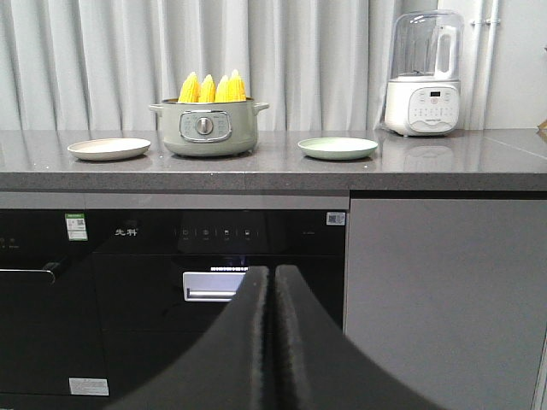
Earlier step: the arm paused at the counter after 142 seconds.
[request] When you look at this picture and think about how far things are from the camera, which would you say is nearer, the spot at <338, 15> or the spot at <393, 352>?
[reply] the spot at <393, 352>
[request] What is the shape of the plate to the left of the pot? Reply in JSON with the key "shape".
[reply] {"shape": "round"}
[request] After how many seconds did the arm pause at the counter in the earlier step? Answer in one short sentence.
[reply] The arm paused at the counter after 142 seconds.
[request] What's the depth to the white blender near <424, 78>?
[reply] about 1.29 meters
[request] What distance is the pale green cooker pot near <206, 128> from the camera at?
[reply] about 0.98 meters
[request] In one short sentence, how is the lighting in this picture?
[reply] The scene is brightly and evenly lit, though the cabinet fronts on the left look very dark.
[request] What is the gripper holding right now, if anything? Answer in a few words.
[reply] Nothing.
